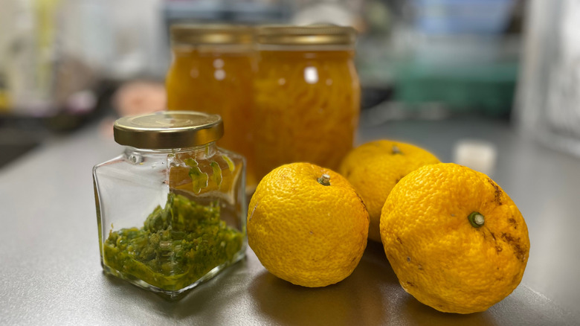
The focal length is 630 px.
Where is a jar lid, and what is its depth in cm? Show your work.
Pixel: (168, 129)
Endpoints: (114, 132), (223, 127)
Size in pixels = √((223 - 114)² + (132 - 127)²) = 109 px
True size ≈ 4.6 cm
Distance = focal length · true size / size in pixels = 630 · 4.6 / 109 = 26.6 cm
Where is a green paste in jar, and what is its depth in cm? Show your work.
Pixel: (173, 245)
Endpoints: (103, 258), (242, 233)
Size in pixels = √((242 - 103)² + (258 - 233)²) = 141 px
True size ≈ 6.1 cm
Distance = focal length · true size / size in pixels = 630 · 6.1 / 141 = 27.3 cm
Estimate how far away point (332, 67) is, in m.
0.346
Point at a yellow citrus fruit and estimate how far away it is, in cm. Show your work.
Pixel: (453, 237)
Endpoints: (401, 179), (506, 295)
Size in pixels = √((506 - 401)² + (295 - 179)²) = 156 px
True size ≈ 6.1 cm
Distance = focal length · true size / size in pixels = 630 · 6.1 / 156 = 24.6 cm
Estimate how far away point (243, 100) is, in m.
0.380
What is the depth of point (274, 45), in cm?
34.2
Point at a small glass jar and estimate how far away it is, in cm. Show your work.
Pixel: (170, 202)
Endpoints: (164, 294), (176, 111)
Size in pixels = √((176 - 164)² + (294 - 111)²) = 183 px
True size ≈ 8.0 cm
Distance = focal length · true size / size in pixels = 630 · 8.0 / 183 = 27.5 cm
